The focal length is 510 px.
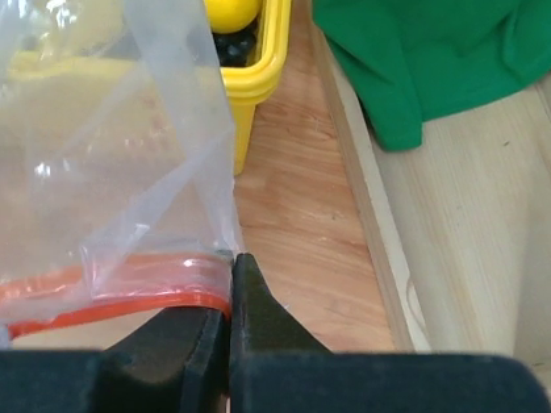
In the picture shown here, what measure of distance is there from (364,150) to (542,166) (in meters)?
0.20

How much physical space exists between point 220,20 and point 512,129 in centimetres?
31.7

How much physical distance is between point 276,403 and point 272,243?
467 mm

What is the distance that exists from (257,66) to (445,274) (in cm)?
30.4

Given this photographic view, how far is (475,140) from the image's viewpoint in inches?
20.83

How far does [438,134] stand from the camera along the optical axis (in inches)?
20.84

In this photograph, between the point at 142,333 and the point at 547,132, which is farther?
the point at 547,132

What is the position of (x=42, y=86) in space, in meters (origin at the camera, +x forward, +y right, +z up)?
(0.169, -0.079, 0.041)

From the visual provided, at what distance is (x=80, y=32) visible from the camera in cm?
17.6

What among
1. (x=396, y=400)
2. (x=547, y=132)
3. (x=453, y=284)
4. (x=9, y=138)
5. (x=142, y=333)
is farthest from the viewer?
(x=547, y=132)

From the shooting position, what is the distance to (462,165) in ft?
1.71

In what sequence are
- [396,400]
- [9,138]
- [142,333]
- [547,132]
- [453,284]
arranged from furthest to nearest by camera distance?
1. [547,132]
2. [453,284]
3. [9,138]
4. [142,333]
5. [396,400]

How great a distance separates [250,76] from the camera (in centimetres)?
27.9

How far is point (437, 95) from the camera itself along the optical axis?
1.736 feet

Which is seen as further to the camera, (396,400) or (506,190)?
(506,190)

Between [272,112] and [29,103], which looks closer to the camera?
[29,103]

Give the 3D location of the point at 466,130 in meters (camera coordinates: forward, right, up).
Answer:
(0.532, 0.196, 0.078)

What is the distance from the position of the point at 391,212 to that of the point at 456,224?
88mm

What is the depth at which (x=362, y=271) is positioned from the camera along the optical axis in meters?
0.49

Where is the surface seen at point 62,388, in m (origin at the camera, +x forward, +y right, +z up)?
(0.032, -0.013, -0.011)

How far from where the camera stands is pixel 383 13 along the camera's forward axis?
48.1 cm

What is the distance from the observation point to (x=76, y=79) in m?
0.17
